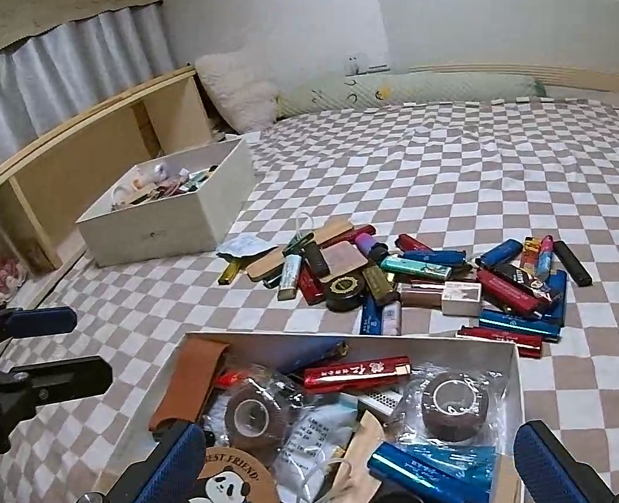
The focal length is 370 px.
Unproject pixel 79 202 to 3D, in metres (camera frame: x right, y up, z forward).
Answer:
(-0.703, 0.179, 0.962)

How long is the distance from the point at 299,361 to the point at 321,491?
118mm

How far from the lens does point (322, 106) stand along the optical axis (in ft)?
3.986

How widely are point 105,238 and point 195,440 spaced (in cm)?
66.7

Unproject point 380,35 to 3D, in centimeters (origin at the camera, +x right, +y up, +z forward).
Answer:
(21.7, 78.4, 113.5)

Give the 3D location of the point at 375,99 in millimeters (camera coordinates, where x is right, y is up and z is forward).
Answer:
(202, 516, 1142)

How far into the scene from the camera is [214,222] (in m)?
0.622

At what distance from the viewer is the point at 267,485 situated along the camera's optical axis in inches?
8.28

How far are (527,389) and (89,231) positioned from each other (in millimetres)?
751

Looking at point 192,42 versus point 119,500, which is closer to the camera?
point 119,500

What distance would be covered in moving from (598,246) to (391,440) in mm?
368

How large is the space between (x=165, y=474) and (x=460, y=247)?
1.409 ft

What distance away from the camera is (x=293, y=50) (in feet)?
4.167

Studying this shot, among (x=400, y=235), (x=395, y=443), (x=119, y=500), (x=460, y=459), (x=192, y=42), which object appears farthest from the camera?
(x=192, y=42)

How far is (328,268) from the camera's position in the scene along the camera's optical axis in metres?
0.444

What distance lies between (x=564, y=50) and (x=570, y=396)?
4.098 ft

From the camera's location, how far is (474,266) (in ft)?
1.302

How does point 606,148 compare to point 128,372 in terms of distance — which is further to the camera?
point 606,148

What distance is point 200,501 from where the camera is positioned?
208mm

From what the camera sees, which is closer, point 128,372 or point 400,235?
point 128,372

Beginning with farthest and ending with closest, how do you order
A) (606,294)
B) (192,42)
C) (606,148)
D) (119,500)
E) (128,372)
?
(192,42) → (606,148) → (128,372) → (606,294) → (119,500)

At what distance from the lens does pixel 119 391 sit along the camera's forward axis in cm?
37.7

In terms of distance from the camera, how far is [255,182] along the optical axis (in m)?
0.831
